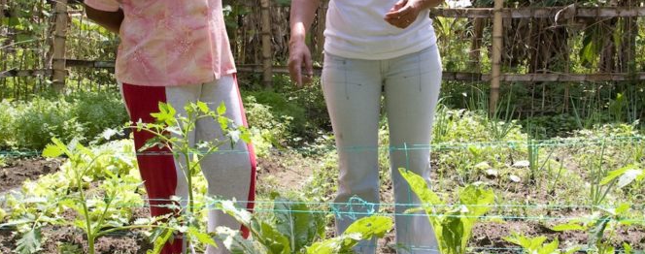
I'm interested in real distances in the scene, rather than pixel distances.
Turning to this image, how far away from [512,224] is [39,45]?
530 cm

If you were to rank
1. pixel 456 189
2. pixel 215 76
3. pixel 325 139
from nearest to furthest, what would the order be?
pixel 215 76
pixel 456 189
pixel 325 139

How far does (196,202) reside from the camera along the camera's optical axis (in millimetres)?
3006

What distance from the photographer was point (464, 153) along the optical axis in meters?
5.50

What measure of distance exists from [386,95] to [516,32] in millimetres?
5216

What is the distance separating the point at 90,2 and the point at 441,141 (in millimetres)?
3274

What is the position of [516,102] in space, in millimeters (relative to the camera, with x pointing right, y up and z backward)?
(1857, 236, -8163)

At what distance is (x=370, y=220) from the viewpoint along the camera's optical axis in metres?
2.73

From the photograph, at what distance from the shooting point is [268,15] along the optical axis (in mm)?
8449

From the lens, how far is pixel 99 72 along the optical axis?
28.5 ft

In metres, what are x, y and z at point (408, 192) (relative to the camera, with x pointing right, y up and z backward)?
(0.33, -0.25, -3.34)

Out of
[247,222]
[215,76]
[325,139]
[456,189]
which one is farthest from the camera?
[325,139]

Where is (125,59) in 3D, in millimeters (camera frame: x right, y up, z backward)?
(-692, 239, -3061)

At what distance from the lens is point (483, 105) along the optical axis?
7093 millimetres

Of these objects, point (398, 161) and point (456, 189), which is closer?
point (398, 161)

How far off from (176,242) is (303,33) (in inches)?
35.5

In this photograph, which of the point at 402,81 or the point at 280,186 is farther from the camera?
the point at 280,186

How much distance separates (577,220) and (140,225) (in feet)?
4.14

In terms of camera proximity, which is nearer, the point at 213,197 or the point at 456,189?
the point at 213,197

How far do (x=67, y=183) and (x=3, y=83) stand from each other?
139 inches

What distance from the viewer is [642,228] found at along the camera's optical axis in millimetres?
4268

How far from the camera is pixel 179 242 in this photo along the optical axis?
3.19 meters

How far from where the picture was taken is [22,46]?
7770 mm
